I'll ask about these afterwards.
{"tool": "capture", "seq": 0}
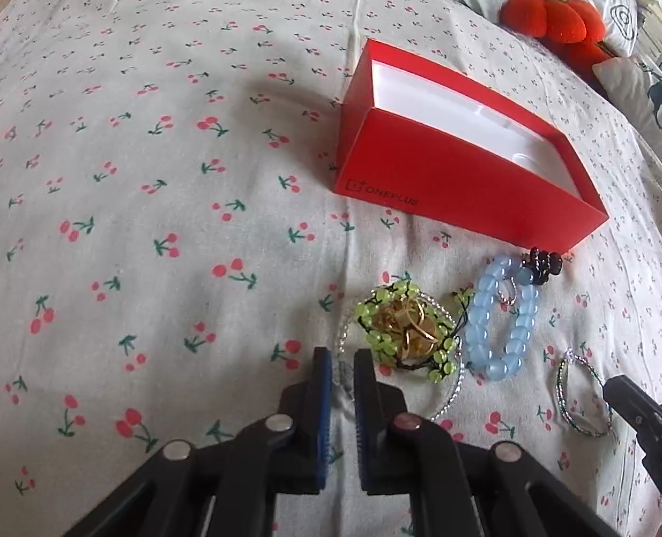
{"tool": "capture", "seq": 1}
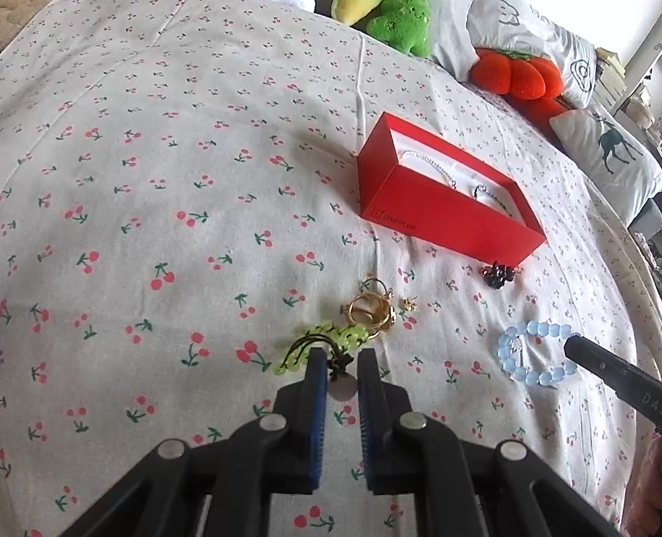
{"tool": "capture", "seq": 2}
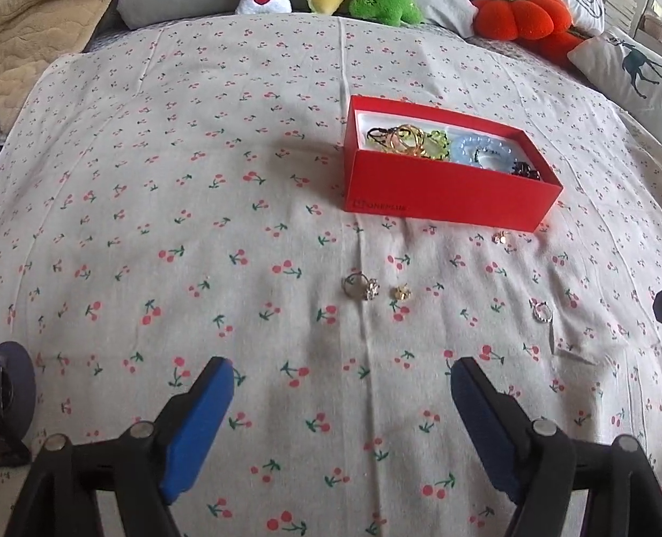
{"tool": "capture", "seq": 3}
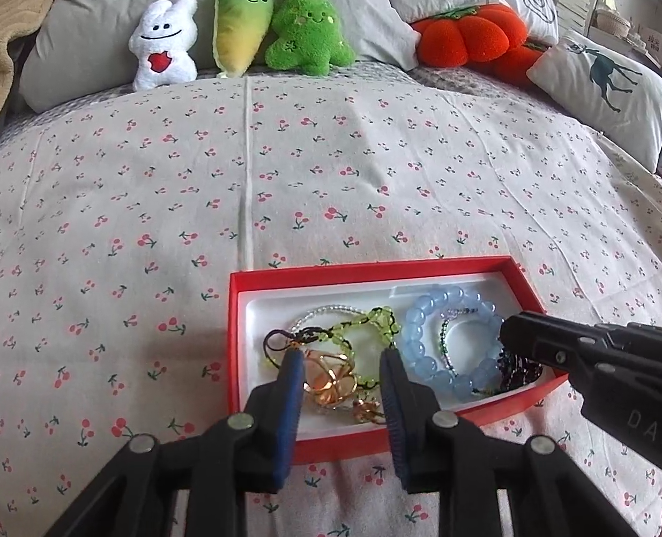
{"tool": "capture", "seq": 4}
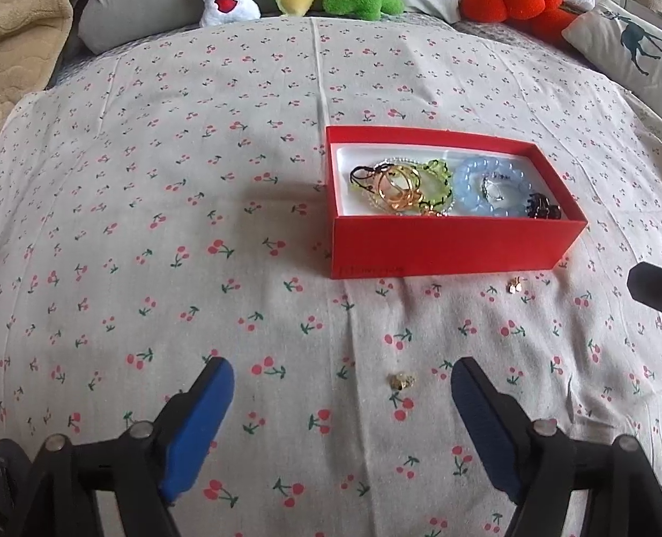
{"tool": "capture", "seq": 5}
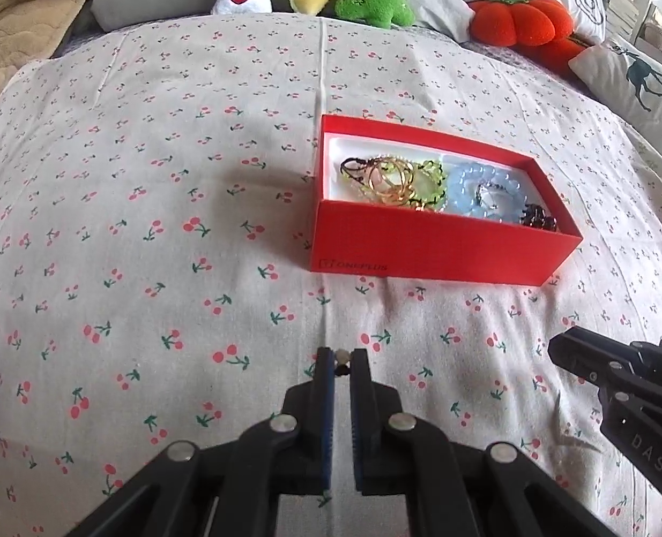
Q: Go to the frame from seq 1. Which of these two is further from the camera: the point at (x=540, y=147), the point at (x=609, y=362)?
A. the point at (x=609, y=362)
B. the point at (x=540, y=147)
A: B
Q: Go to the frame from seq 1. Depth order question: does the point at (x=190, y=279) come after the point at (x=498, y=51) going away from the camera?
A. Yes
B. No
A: B
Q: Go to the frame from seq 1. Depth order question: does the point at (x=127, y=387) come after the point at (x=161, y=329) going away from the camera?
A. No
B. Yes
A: A
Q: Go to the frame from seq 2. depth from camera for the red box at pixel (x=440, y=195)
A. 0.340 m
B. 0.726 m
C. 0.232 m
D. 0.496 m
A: C
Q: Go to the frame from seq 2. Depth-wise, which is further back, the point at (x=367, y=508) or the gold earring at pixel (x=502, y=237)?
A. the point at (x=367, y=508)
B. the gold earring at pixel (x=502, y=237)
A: B
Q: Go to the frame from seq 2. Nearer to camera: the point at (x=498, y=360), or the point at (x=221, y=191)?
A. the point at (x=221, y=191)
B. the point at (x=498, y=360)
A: B
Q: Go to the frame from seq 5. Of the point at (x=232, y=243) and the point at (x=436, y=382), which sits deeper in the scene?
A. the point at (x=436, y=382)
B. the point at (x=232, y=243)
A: B
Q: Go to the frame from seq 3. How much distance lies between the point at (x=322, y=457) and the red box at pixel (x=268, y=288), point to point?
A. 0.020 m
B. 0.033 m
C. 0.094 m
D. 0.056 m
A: C
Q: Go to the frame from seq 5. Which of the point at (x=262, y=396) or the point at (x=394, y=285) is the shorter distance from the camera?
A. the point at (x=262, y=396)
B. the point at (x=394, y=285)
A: A
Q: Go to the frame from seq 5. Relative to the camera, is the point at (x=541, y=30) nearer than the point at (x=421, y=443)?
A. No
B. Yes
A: A
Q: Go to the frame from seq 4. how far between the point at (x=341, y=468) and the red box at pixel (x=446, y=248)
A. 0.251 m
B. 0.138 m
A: B
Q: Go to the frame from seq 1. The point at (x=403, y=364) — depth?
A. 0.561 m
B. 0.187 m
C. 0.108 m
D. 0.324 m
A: B
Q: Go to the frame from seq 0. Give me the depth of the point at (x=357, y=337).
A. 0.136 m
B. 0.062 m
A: A
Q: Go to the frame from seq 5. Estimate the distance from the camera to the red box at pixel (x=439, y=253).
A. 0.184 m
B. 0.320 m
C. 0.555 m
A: A
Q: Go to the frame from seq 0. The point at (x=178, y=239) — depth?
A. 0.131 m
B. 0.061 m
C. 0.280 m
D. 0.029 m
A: A
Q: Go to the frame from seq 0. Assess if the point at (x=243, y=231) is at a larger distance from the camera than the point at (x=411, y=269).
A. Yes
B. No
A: B
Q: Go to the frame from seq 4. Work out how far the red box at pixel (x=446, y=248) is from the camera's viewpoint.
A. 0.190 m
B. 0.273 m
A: A
